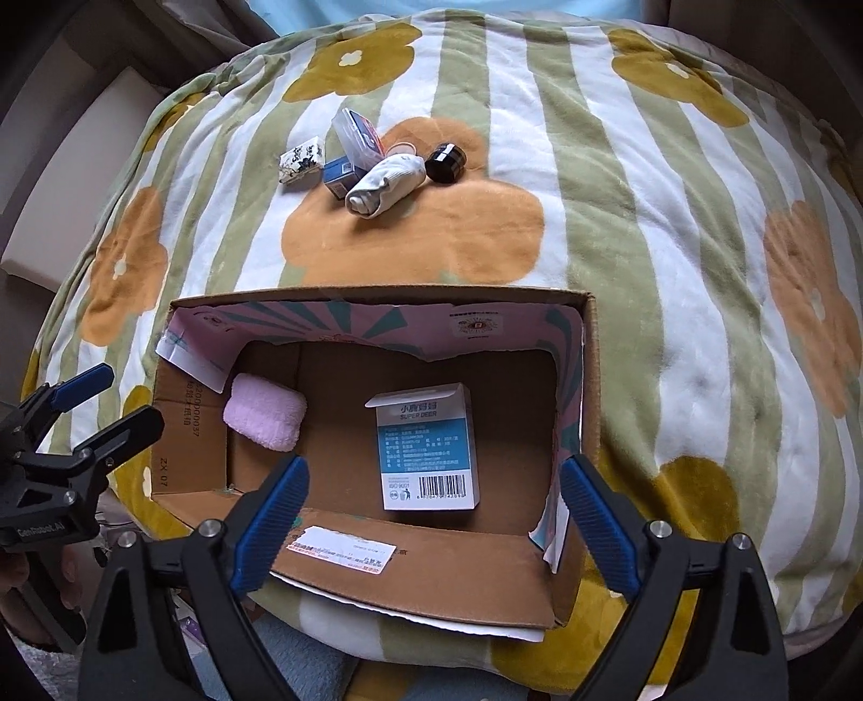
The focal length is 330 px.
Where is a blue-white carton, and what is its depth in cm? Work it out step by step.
Location: (426, 448)
Endpoints: (416, 389), (430, 511)
Span in pixels = √((430 - 416)² + (511 - 389)²) = 123 px
Physical span ≈ 8.1 cm
Distance from the camera = focal length × physical span / span in pixels = 330 × 8.1 / 123 = 21.7 cm
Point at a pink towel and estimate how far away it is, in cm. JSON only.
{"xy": [265, 413], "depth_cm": 23.7}
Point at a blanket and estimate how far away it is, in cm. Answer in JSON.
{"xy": [675, 270], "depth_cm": 20.4}
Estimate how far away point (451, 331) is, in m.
0.193
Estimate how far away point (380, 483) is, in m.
0.230
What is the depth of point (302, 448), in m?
0.251
